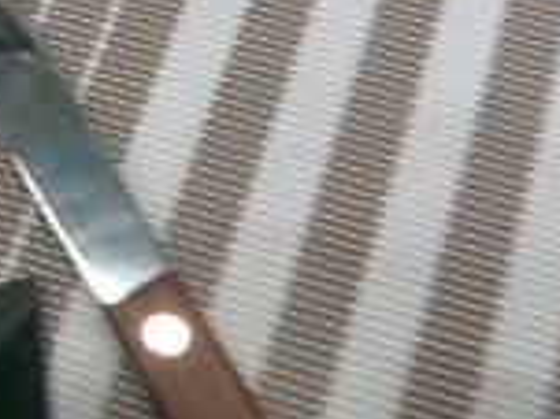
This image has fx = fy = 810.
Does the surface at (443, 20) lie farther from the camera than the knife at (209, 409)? Yep.
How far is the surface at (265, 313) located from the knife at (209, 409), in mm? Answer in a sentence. As the crow flies, the surface at (265, 313) to the knife at (209, 409) is 20 mm.
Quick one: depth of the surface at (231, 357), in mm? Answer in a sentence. The surface at (231, 357) sits 121 mm from the camera.
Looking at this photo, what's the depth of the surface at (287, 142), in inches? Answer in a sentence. From where the picture was taken, the surface at (287, 142) is about 5.6 in away.
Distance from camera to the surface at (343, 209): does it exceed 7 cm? Yep.
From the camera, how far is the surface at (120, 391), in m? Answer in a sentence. Looking through the camera, the surface at (120, 391) is about 0.126 m away.
